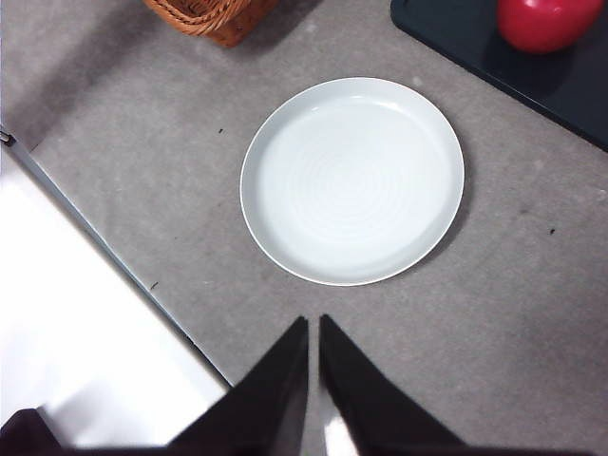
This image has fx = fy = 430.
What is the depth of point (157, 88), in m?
0.452
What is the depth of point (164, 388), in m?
0.356
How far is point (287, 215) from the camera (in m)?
0.373
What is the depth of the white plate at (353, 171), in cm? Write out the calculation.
Physical span ≈ 18.6 cm
Opposite edges: (240, 181), (463, 181)
Apparent span = 463 - 240 = 223 px
Distance from the camera = focal length × physical span / apparent span = 430 × 18.6 / 223 = 35.9 cm
